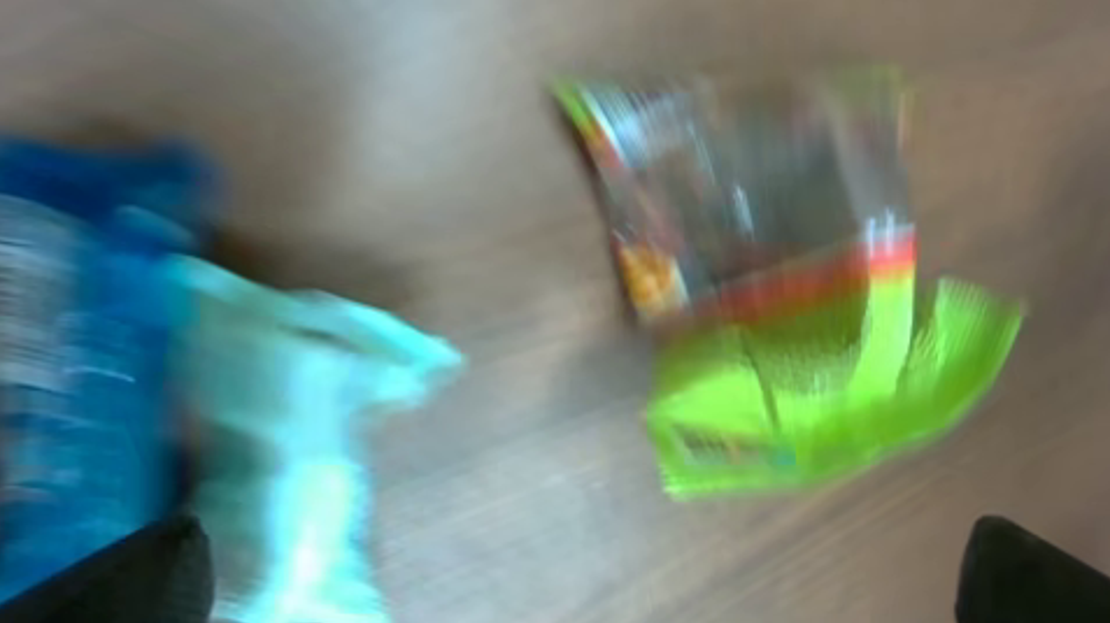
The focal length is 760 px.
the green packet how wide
About 2.1 inches.
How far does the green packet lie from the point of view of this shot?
About 8.7 inches.
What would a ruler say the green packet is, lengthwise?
About 4.6 inches.
